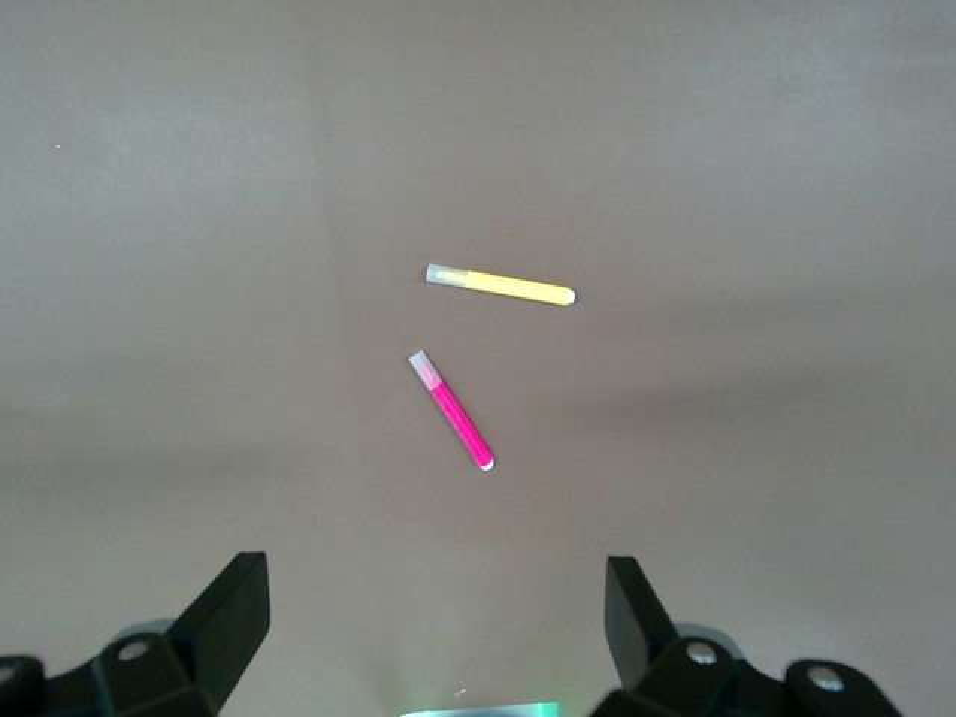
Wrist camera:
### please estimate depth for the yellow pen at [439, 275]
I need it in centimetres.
I'd estimate 51.3 centimetres.

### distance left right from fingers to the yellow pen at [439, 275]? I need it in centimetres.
Should be 2.3 centimetres to the left.

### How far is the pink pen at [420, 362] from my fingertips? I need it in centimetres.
37.9 centimetres, roughly.

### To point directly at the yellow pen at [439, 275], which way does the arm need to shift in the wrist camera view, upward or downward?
Nudge it up.

